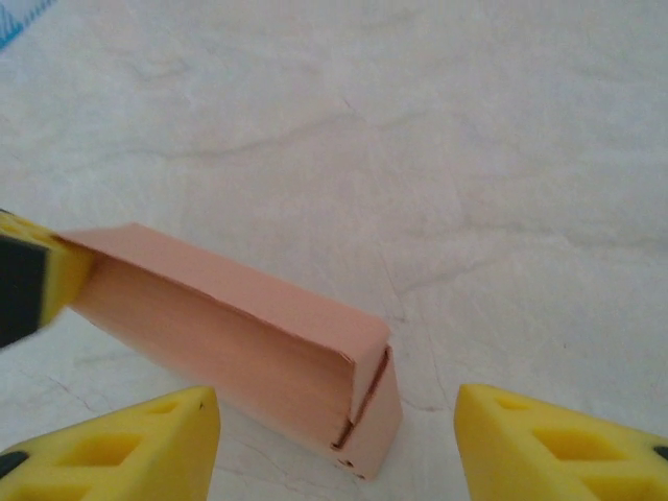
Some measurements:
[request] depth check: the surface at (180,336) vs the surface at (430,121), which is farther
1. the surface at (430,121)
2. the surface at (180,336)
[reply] 1
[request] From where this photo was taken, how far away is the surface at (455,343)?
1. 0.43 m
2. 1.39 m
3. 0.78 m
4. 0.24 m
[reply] 4
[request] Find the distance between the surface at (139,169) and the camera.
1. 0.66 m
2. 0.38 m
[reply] 2
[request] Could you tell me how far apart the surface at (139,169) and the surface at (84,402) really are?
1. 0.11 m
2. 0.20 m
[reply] 2
